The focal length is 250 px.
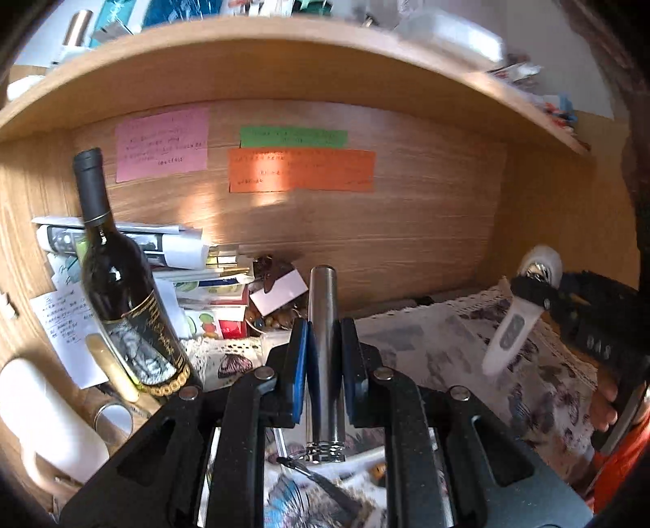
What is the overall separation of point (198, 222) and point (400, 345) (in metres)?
0.346

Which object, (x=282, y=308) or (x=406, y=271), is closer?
(x=282, y=308)

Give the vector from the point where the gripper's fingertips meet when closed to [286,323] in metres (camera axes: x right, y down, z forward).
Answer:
(-0.052, 0.045, 0.192)

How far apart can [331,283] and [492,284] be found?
50.2 centimetres

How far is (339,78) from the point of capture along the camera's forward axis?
16.4 centimetres

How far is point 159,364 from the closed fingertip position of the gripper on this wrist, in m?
0.178

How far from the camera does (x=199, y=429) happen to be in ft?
0.170

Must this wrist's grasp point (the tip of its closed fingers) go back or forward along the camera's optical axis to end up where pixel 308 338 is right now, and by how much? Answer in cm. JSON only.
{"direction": "back", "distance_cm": 2.2}

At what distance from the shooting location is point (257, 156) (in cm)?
29.9

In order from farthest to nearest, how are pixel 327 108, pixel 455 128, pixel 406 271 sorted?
pixel 406 271, pixel 455 128, pixel 327 108

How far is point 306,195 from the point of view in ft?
1.128

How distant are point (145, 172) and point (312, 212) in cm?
25.3

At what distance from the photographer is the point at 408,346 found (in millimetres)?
350

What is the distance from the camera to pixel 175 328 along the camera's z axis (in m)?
0.235

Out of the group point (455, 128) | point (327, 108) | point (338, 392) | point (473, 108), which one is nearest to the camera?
point (338, 392)

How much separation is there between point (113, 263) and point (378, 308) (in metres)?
0.386

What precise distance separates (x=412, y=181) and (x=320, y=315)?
332 millimetres

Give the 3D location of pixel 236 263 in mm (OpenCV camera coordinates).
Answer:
(-112, 1, 300)

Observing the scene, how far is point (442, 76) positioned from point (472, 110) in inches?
4.19

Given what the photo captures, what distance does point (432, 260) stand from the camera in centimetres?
46.1

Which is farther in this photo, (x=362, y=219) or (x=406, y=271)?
(x=406, y=271)

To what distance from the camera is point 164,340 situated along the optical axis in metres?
0.191

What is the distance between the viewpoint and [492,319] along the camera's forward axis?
39.7 centimetres

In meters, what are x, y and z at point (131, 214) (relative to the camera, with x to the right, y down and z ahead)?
(-0.283, -0.071, 0.279)

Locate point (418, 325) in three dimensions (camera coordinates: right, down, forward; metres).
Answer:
(0.155, 0.104, 0.389)

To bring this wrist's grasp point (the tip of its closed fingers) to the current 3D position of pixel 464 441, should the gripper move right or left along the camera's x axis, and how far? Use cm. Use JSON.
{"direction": "right", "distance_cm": 3.5}
